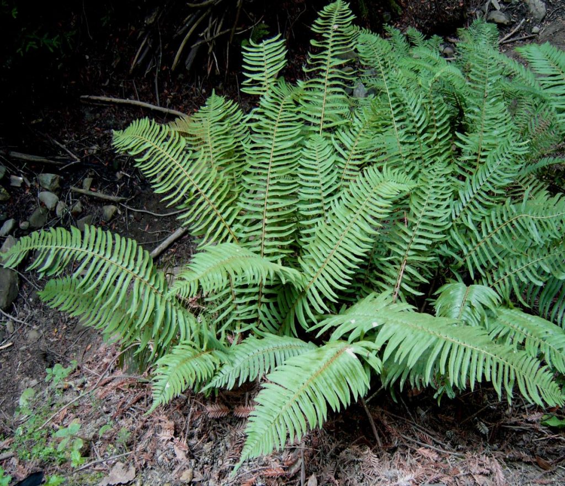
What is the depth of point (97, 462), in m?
2.14
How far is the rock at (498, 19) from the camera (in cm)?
498.4
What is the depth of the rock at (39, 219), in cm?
336.3
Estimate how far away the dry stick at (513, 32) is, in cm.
488.3
